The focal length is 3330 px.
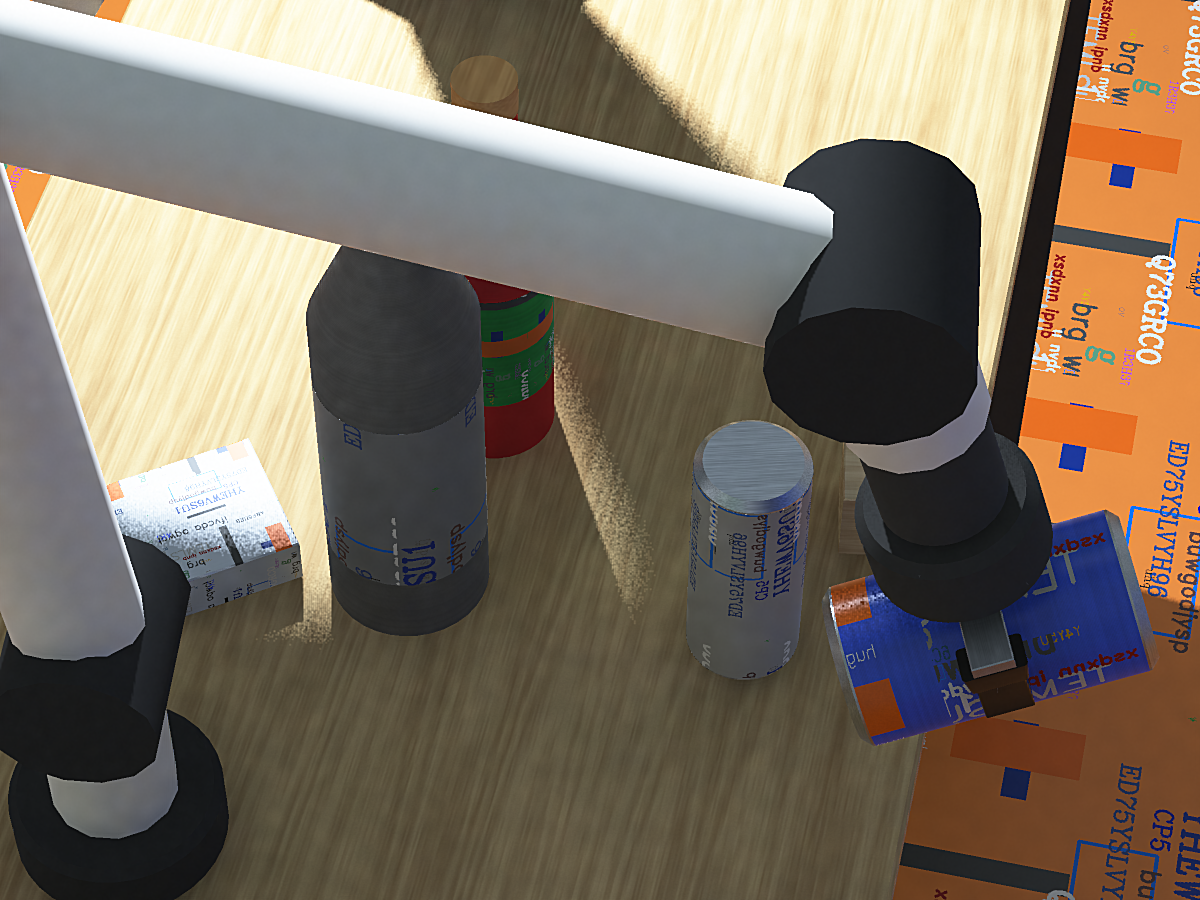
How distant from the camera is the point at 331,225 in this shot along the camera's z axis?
3.697 ft

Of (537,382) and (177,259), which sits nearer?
(537,382)

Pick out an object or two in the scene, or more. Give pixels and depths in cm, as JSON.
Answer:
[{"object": "can", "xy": [747, 548], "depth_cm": 147.1}, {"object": "bottle", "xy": [400, 440], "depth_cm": 145.5}]

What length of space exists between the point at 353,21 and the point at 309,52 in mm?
33

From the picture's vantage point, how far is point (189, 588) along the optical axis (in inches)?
55.81

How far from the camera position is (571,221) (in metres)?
1.123

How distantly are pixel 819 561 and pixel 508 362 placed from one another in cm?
17.7

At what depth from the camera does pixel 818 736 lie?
153.5cm

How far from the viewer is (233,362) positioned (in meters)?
1.675

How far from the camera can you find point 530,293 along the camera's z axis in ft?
5.095

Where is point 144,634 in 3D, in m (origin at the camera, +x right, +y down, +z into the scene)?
(-0.188, 0.076, 1.375)

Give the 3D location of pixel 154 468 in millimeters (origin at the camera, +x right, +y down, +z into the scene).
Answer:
(-218, 9, 1632)

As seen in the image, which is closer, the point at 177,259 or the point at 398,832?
the point at 398,832

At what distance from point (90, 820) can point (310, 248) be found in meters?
0.390

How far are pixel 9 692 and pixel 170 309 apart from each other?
15.11 inches

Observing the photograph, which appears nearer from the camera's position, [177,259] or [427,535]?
[427,535]

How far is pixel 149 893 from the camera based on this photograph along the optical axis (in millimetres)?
1461

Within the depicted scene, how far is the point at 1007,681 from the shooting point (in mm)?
1263
